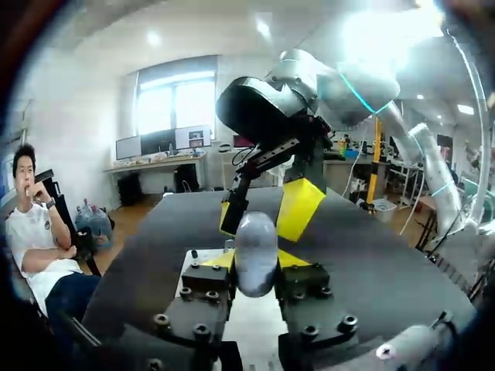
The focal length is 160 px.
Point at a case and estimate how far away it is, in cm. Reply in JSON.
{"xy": [255, 242], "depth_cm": 7.8}
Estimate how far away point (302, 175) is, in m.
0.102
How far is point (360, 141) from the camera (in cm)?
261.5
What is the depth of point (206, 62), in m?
2.081
